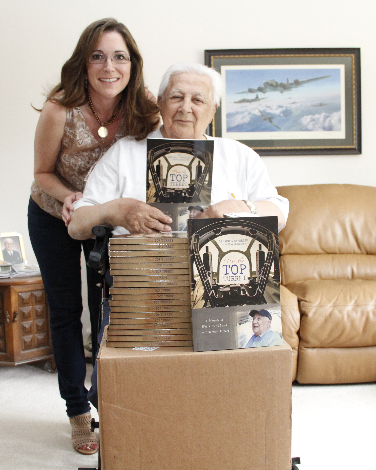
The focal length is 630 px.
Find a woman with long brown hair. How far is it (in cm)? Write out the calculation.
Location: (61, 179)
Endpoints: (74, 446), (100, 21)
Size in pixels = sqrt((100 - 74)^2 + (446 - 21)^2) = 426 px
Physical size: about 150.7 cm
Depth = focal length * physical size / size in pixels = 630 * 150.7 / 426 = 222.9 cm
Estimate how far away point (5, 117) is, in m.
3.400
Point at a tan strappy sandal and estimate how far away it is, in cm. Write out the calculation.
Location: (83, 434)
Endpoints: (79, 414), (87, 454)
Size in pixels = sqrt((87 - 79)^2 + (454 - 414)^2) = 41 px
Physical size: about 15.0 cm
Depth = focal length * physical size / size in pixels = 630 * 15.0 / 41 = 230.5 cm
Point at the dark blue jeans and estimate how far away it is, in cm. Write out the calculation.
Location: (65, 300)
Endpoints: (33, 200), (82, 413)
Size in pixels = sqrt((82 - 33)^2 + (413 - 200)^2) = 219 px
Physical size: about 80.1 cm
Depth = focal length * physical size / size in pixels = 630 * 80.1 / 219 = 230.4 cm
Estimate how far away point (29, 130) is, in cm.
342.2
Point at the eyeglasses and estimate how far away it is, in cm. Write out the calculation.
Location: (113, 57)
Endpoints: (89, 58), (130, 58)
Size in pixels = 130 - 89 = 41 px
Physical size: about 13.8 cm
Depth = focal length * physical size / size in pixels = 630 * 13.8 / 41 = 212.0 cm
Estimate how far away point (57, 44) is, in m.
3.391
